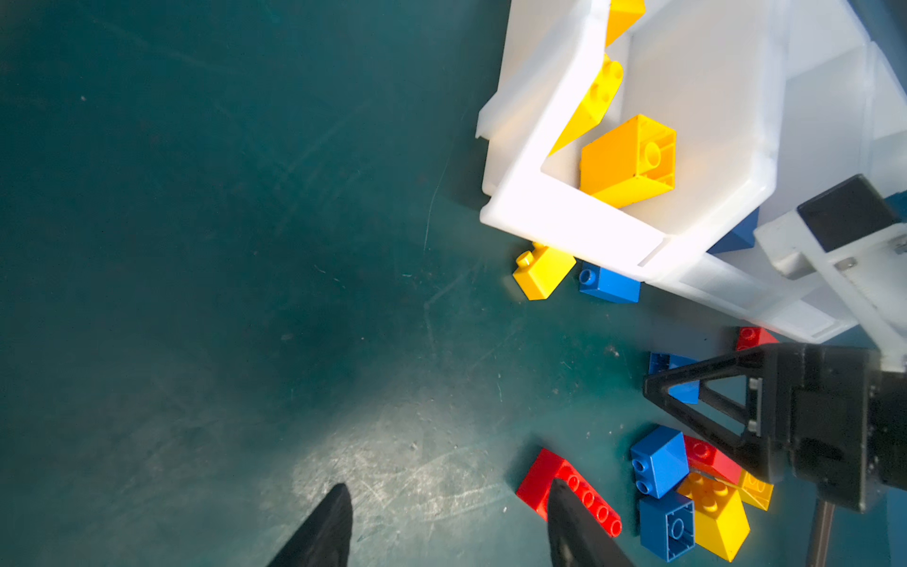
**Question:** Should the camera swing left or right to carry the yellow brick at (723, 526) away from the centre of the view?
**Answer:** left

**Question:** If I poke the yellow lego at (628, 160) on its right side, will it slide toward the centre of the photo?
**Answer:** yes

**Question:** Measuring horizontal pixel position from the image's left edge, is the yellow brick at (723, 526) nearer to that edge than the long red lego at (552, 467)?
**Answer:** no

